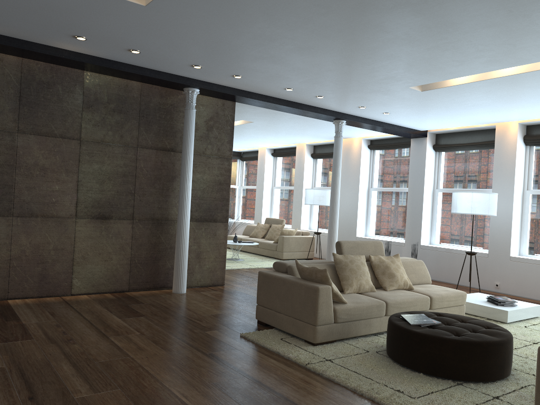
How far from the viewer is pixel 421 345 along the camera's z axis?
12.6 ft

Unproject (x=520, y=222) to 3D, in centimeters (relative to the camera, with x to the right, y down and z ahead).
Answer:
(446, 36, 832)

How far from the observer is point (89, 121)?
6.07m

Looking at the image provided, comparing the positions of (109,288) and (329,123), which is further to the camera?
(329,123)

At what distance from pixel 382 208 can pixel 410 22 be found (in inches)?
282

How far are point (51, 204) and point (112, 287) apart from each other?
1360 mm

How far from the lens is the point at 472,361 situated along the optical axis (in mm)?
3690

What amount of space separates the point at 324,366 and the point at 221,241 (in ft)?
12.2

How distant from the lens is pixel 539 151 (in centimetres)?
820

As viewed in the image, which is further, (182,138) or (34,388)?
(182,138)

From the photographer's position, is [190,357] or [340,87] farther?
[340,87]

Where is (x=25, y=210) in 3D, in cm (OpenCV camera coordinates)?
(-297, 9, 566)

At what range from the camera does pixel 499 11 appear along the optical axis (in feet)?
12.4

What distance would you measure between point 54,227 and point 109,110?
1.68 metres

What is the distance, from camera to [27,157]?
565 cm

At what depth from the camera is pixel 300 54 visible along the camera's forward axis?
16.8 ft

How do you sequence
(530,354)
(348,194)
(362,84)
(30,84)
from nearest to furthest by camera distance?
(530,354)
(30,84)
(362,84)
(348,194)

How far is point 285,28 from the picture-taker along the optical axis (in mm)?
4407

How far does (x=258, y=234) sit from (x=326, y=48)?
26.0 feet

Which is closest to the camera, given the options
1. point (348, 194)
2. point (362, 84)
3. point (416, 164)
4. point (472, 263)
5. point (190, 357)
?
point (190, 357)

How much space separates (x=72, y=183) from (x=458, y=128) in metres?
7.01

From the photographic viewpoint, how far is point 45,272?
5.82 meters

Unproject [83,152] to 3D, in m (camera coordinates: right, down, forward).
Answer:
(-2.41, -0.65, 6.03)
